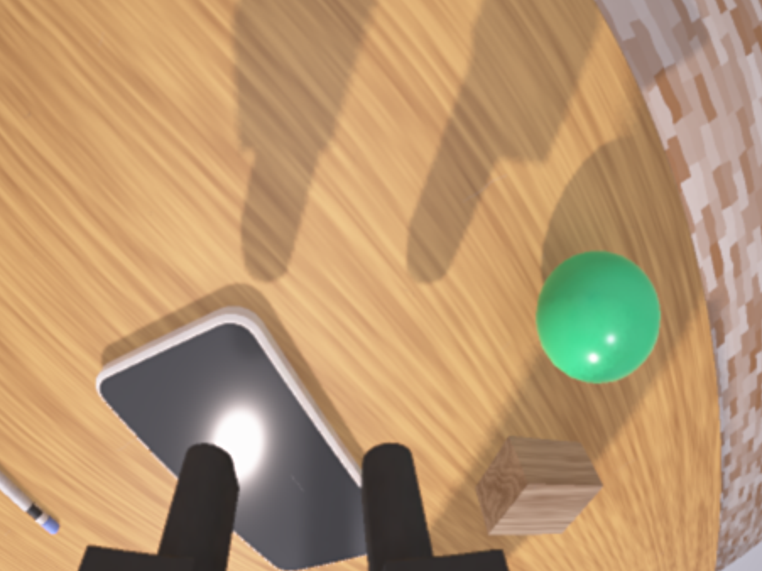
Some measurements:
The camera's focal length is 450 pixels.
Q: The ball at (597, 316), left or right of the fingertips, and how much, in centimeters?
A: Probably 7.8 cm to the right.
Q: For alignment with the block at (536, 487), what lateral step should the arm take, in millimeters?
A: Probably 87 mm to the right.
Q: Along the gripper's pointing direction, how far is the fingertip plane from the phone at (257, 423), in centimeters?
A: Around 3.4 cm to go.
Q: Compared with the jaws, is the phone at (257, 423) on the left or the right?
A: It's left for the phone at (257, 423).
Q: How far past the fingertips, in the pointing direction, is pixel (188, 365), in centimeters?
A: Roughly 3.4 cm ahead of the tips.
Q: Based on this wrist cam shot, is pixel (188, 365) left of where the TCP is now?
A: Yes.
